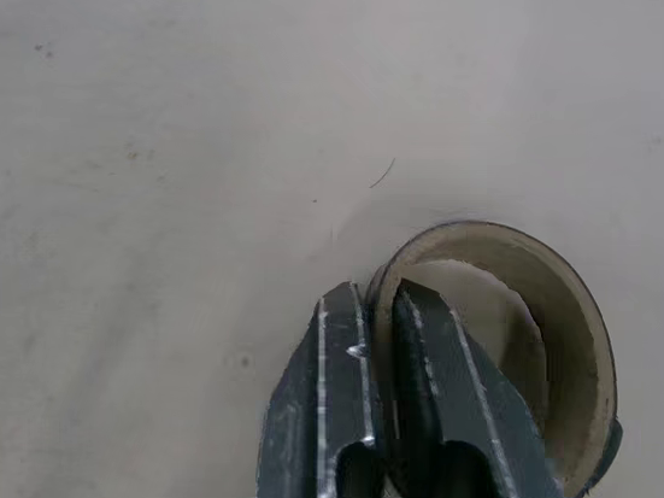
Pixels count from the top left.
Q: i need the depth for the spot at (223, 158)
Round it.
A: 11 cm.
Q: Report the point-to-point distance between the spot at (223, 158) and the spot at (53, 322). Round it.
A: 5 cm.
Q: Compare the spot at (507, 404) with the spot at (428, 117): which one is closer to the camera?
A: The spot at (507, 404).
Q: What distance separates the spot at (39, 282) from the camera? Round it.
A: 9 cm.
